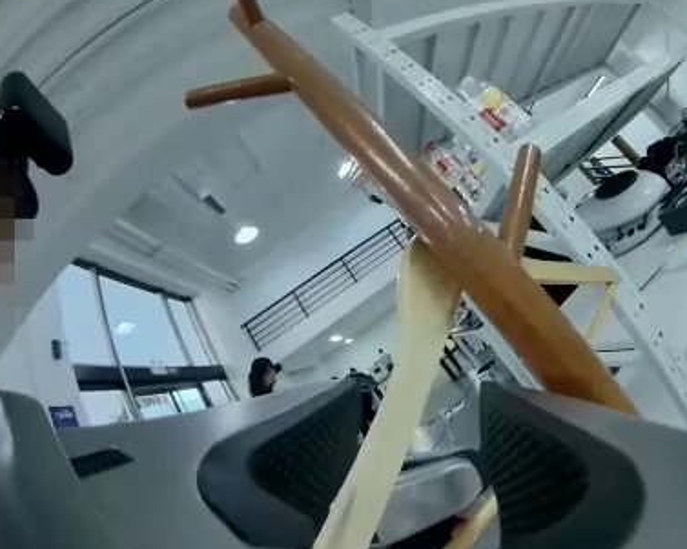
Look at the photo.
The point at [232, 84] is at a depth of eighteen centimetres.
The point at [509, 124] is at a depth of thirty-seven centimetres.
The point at [538, 190] is at a depth of thirty-two centimetres.
The point at [584, 383] is at a depth of nine centimetres.
The point at [341, 110] is at a depth of fourteen centimetres.
The point at [252, 57] is at a depth of one hundred seventeen centimetres.
The distance from the camera to the point at [576, 117] is thirty-four centimetres.
